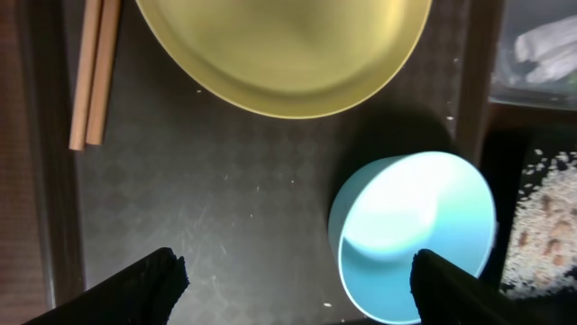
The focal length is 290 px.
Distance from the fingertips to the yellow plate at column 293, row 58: fourteen centimetres.
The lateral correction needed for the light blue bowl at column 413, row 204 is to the right.
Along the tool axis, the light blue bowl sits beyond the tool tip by thirteen centimetres.
